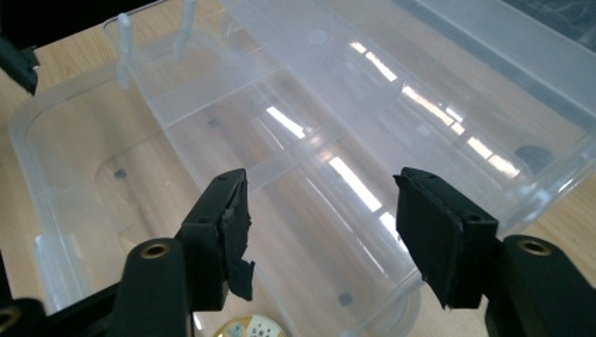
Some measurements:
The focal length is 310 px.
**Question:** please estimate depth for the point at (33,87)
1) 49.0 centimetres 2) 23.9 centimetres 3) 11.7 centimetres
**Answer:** 2

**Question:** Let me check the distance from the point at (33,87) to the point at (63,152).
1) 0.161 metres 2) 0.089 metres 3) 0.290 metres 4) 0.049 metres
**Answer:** 2

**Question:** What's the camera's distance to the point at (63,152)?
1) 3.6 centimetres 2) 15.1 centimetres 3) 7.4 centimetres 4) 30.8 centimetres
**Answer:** 4

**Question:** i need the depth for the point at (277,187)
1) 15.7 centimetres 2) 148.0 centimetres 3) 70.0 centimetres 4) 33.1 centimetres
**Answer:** 4

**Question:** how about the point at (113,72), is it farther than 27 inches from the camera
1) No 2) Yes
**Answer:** 1

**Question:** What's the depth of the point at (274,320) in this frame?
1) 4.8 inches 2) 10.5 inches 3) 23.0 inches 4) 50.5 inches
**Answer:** 2

